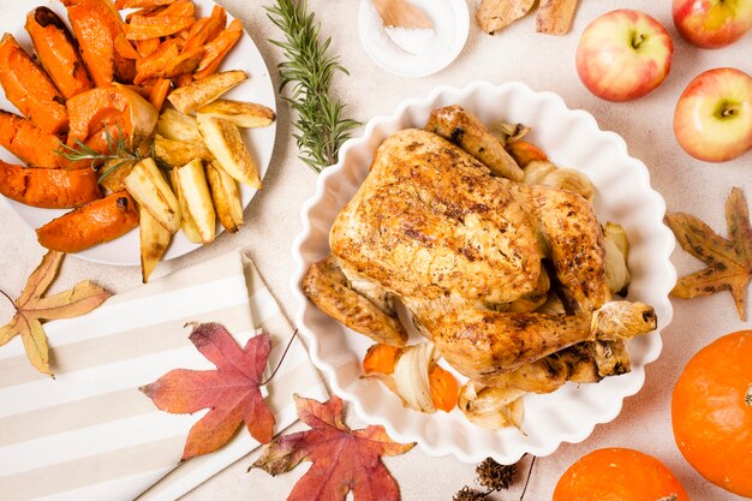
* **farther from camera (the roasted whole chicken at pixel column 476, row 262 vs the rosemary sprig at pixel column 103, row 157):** The rosemary sprig.
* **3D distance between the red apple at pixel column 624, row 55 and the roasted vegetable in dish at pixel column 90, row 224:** 437 mm.
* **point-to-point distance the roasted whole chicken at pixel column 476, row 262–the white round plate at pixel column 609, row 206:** 161 mm.
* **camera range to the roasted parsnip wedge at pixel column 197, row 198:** 820 mm.
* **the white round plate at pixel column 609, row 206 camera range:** 796 mm.
